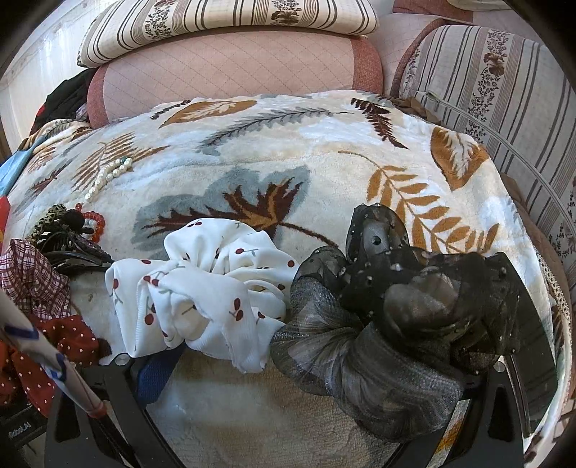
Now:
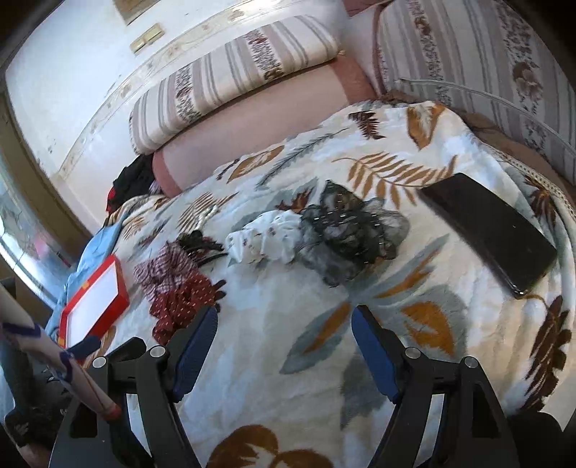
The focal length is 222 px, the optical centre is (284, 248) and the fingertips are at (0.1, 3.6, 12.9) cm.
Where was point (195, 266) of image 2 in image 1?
[64, 285]
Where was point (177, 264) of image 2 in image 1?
[33, 282]
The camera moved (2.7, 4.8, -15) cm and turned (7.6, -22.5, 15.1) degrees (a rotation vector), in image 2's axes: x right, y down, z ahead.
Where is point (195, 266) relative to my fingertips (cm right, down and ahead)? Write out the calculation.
Same point in image 1: (64, 285)
Lens distortion: too large to triangulate
Depth ≈ 28.9 cm
Right of the camera ≈ -12.2 cm
Down from the camera ≈ 2.5 cm
Offset = (right, down, depth) - fingertips = (-12.2, 2.5, 28.9) - (0.1, 3.6, 12.9) = (-12.3, -1.1, 16.0) cm
Between the fingers? no
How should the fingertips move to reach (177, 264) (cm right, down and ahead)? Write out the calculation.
Same point in image 1: (33, 282)
Lens distortion: too large to triangulate
Depth ≈ 25.8 cm
Right of the camera ≈ -13.6 cm
Down from the camera ≈ 2.0 cm
Offset = (right, down, depth) - fingertips = (-13.6, 2.0, 25.8) - (0.1, 3.6, 12.9) = (-13.7, -1.6, 12.9) cm
Between the fingers? no
